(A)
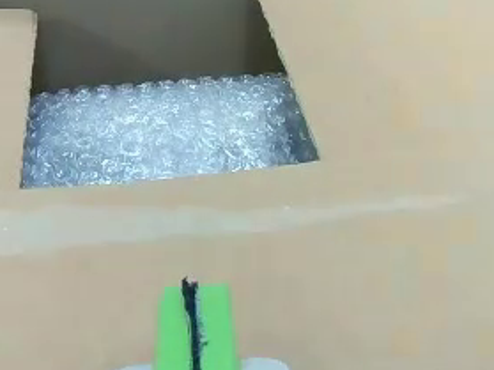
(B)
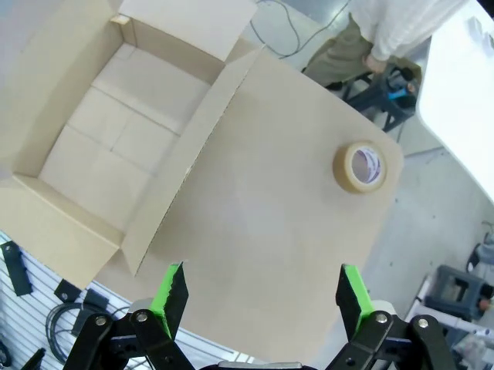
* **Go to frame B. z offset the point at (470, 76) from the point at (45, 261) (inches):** 20
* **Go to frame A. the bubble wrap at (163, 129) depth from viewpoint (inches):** 10
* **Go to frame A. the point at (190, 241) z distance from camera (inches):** 7
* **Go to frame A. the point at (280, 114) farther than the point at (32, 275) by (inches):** 4
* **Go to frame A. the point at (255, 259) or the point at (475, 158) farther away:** point at (475, 158)
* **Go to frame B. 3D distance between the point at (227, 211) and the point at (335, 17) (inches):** 72
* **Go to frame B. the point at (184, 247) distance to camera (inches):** 20
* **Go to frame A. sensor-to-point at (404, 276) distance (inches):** 7
